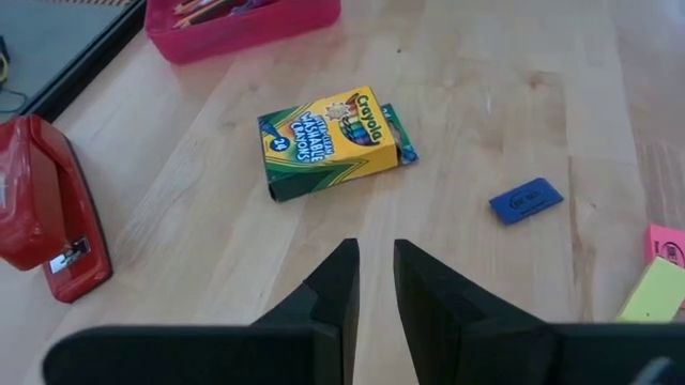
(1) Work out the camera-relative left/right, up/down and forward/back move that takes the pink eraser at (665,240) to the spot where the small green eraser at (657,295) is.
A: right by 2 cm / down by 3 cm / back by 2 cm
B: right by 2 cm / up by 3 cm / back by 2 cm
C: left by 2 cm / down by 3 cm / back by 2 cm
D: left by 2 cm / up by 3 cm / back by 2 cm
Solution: C: left by 2 cm / down by 3 cm / back by 2 cm
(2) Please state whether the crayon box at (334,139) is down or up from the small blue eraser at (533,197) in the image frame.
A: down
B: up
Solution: B: up
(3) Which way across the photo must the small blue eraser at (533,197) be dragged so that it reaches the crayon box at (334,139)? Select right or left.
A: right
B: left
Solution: B: left
